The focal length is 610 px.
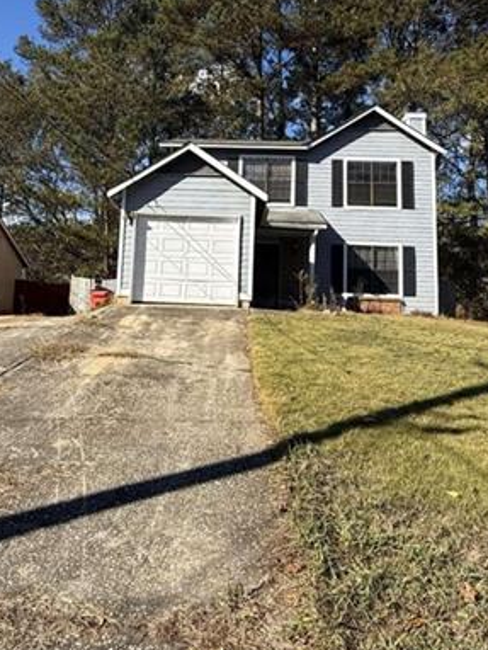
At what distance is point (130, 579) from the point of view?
329cm

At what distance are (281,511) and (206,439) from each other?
143 centimetres

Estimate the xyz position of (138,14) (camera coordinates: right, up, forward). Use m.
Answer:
(-5.19, 15.23, 28.40)

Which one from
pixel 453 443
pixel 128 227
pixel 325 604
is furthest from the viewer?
pixel 128 227

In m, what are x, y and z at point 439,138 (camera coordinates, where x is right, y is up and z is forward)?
(7.80, 7.57, 24.58)

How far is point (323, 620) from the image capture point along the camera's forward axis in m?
3.00

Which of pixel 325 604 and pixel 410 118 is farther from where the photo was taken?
pixel 410 118

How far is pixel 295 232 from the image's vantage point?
18224 mm

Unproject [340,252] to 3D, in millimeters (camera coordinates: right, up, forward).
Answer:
(2934, 2300, 19001)

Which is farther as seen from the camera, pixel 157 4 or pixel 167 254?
pixel 157 4

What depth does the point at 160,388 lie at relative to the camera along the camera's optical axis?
7022 mm

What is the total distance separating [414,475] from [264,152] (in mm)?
16277

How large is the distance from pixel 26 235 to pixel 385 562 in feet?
94.1

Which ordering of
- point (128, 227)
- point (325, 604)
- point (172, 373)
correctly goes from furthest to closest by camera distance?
point (128, 227) → point (172, 373) → point (325, 604)

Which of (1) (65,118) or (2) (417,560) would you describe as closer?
(2) (417,560)

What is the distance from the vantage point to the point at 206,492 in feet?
14.4

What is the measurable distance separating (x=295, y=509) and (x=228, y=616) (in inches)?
45.2

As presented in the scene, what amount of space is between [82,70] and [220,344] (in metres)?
21.8

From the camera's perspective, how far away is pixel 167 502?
418 centimetres

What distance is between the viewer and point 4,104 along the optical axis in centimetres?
2697

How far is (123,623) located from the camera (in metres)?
2.95

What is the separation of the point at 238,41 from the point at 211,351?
21.1m

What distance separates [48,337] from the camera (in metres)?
9.73
